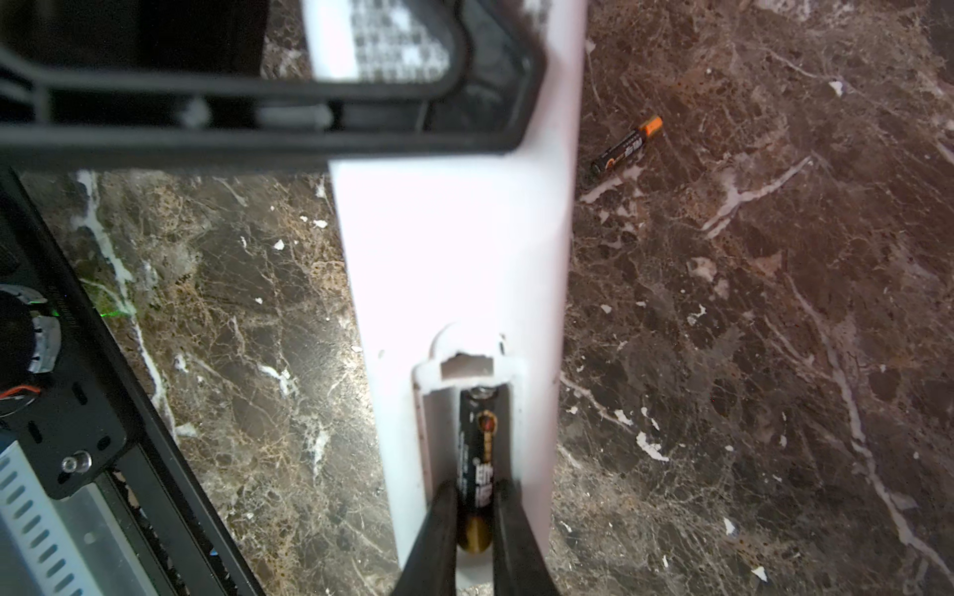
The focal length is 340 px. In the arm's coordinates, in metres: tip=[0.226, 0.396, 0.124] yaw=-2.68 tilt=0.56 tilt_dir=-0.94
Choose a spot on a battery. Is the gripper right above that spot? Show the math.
Battery: pixel (478, 400)
Where the gripper would land: (469, 500)
Offset right in the picture ≈ 0.004 m
Offset up in the picture ≈ 0.028 m
Picture right, in the arm's axes = (cos(yaw), sin(yaw)) = (cos(-2.68), sin(-2.68)) = (-0.895, -0.445)
Picture up, in the arm's axes = (-sin(yaw), cos(yaw)) = (0.445, -0.895)
Move = offset right × picture right + offset up × picture up = 0.004 × (-0.895, -0.445) + 0.028 × (0.445, -0.895) = (0.009, -0.027) m
New position = tip + move = (0.226, 0.396) + (0.009, -0.027) = (0.235, 0.369) m
Length of the move = √(0.009² + (-0.027)²) = 0.028 m
Lined up (within 0.02 m)? 0.028 ≥ 0.02, so no
